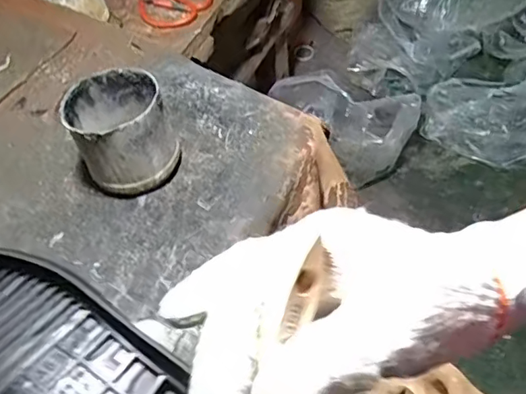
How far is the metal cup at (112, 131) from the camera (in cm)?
50.6
